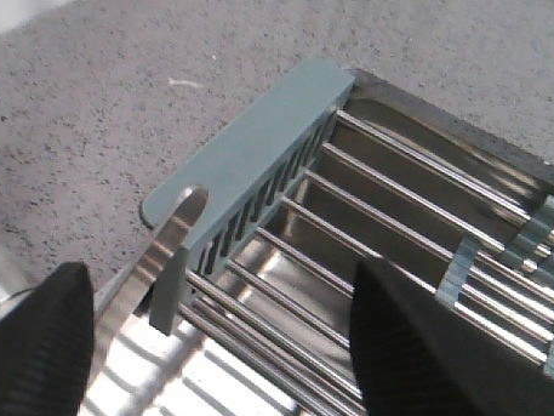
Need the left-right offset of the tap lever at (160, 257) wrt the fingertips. left 1.8 centimetres
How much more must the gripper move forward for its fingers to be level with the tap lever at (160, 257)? 6.9 centimetres
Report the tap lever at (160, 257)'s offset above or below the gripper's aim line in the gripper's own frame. down 2.9 centimetres
